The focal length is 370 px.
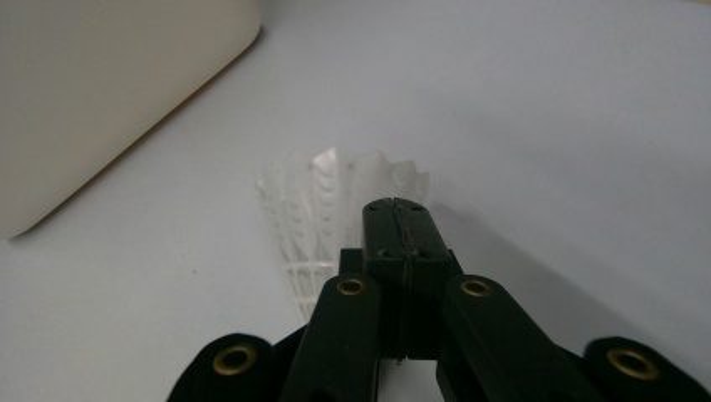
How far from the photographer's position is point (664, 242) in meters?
0.12

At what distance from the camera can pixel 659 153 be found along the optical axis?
133 mm

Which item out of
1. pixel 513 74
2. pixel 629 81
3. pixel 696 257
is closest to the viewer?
pixel 696 257

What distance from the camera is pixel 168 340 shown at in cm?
16.2

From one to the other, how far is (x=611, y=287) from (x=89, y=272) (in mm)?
246

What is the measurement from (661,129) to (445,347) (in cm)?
13.2

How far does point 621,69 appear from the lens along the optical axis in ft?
0.51

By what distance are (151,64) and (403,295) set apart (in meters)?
0.22

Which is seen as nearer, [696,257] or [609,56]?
[696,257]

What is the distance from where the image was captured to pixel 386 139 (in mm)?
179

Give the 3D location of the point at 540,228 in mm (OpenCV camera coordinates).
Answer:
(68, 10, 134)

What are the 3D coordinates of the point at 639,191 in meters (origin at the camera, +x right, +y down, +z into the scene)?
(0.102, -0.003, 0.129)

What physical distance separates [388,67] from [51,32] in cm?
17.3

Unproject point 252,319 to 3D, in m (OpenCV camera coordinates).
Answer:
(-0.043, 0.050, 0.154)

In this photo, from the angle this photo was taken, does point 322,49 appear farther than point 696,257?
Yes

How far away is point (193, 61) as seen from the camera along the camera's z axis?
23.4 centimetres

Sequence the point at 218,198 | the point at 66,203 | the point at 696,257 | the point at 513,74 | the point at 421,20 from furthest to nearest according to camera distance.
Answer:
the point at 66,203, the point at 421,20, the point at 218,198, the point at 513,74, the point at 696,257

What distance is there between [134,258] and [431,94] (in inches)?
7.08

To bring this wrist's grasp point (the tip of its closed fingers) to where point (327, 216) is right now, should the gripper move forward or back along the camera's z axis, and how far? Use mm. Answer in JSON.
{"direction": "forward", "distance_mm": 48}

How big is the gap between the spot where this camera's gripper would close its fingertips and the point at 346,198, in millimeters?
50

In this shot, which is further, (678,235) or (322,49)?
(322,49)

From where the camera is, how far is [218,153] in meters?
0.22

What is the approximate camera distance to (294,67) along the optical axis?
236 mm

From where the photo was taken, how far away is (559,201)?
0.14 m

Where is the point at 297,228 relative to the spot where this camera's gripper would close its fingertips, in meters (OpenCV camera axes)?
(-0.035, 0.006, 0.053)

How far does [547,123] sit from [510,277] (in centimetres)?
7.1

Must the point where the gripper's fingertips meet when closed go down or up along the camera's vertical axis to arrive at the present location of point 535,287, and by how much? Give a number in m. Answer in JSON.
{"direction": "down", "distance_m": 0.023}
